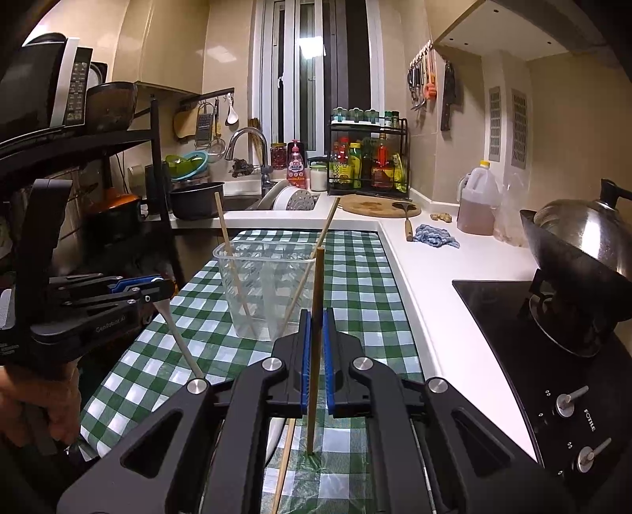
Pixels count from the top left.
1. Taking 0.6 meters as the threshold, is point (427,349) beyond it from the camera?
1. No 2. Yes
1. No
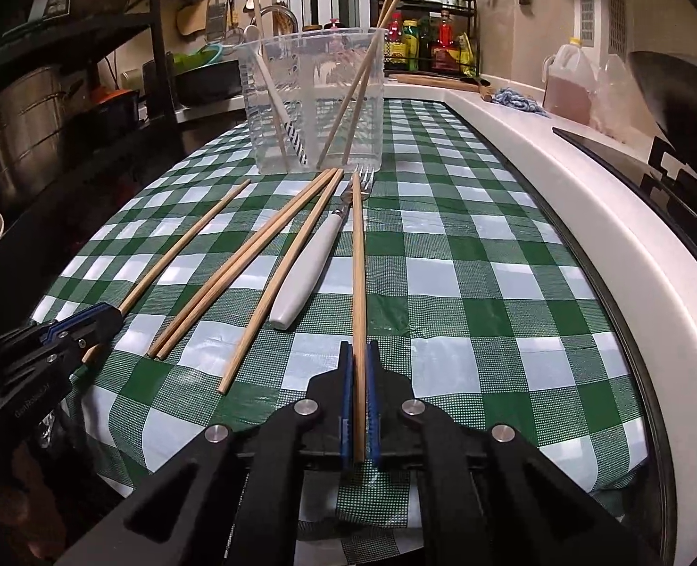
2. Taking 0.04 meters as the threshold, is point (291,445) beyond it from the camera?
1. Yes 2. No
1. Yes
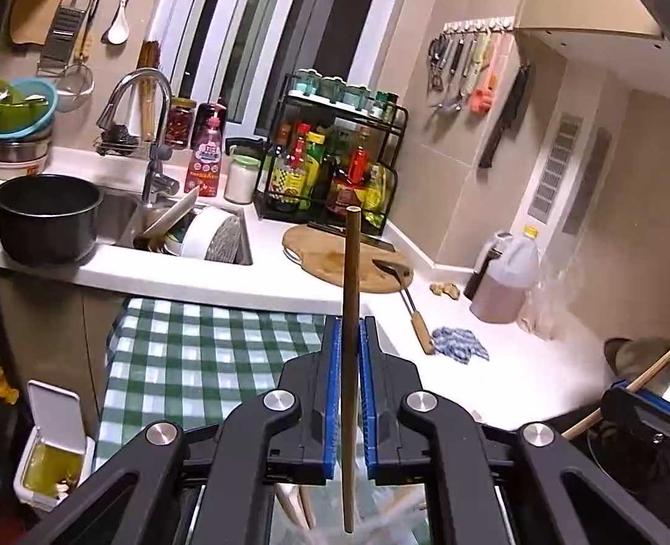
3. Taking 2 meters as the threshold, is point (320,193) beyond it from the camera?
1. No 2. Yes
1. No
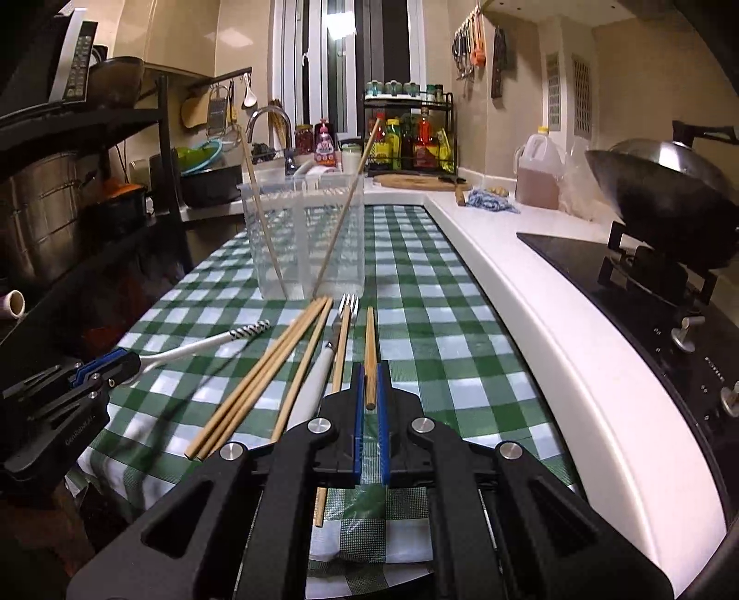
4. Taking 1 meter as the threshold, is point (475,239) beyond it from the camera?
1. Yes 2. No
2. No
